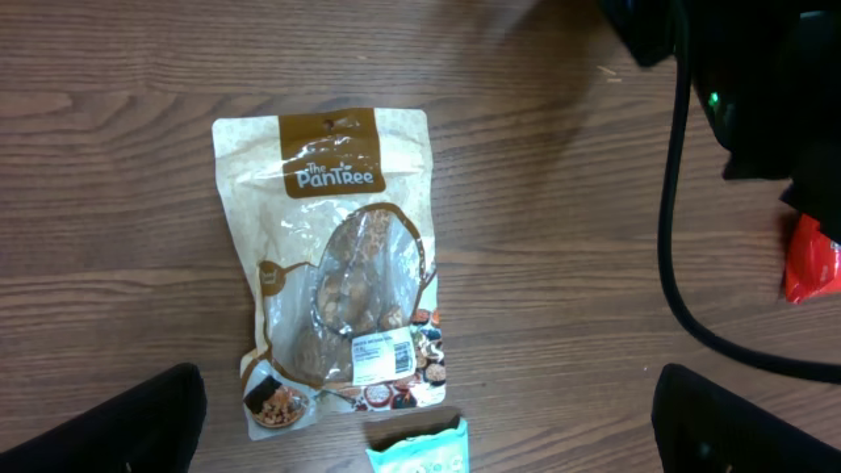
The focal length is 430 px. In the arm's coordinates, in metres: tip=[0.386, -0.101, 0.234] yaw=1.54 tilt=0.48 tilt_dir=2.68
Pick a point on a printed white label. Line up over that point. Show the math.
Printed white label: at (384, 350)
Where the gripper would land: (356, 276)
Offset right in the image ≈ 0.021 m
Offset up in the image ≈ -0.055 m
Image right, in the arm's axes = (cos(yaw), sin(yaw)) = (cos(1.54), sin(1.54)) = (0.031, 1.000)
Image up, in the arm's axes = (-sin(yaw), cos(yaw)) = (-1.000, 0.031)
Move = offset right × image right + offset up × image up = 0.021 × (0.031, 1.000) + (-0.055) × (-1.000, 0.031) = (0.056, 0.019) m
Goal = tip + move = (0.386, -0.101) + (0.056, 0.019) = (0.442, -0.082) m
Length of the move = √(0.056² + 0.019²) = 0.059 m
Lined up before the move (within 0.02 m)? 0.059 ≥ 0.02, so no
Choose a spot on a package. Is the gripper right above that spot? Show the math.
Package: at (325, 172)
Where the gripper would land: (356, 276)
Offset right in the image ≈ -0.022 m
Offset up in the image ≈ 0.072 m
Image right, in the arm's axes = (cos(yaw), sin(yaw)) = (cos(1.54), sin(1.54)) = (0.031, 1.000)
Image up, in the arm's axes = (-sin(yaw), cos(yaw)) = (-1.000, 0.031)
Move = offset right × image right + offset up × image up = -0.022 × (0.031, 1.000) + 0.072 × (-1.000, 0.031) = (-0.073, -0.020) m
Goal = tip + move = (0.386, -0.101) + (-0.073, -0.020) = (0.313, -0.121) m
Length of the move = √((-0.073)² + (-0.020)²) = 0.076 m
Lined up (within 0.02 m)? 0.076 ≥ 0.02, so no
